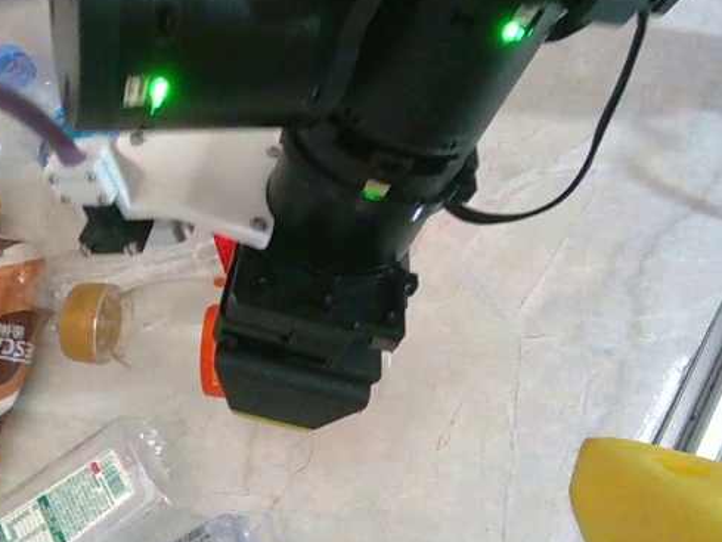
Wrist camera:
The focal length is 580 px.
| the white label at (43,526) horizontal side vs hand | left |
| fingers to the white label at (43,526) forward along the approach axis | 12.7cm |
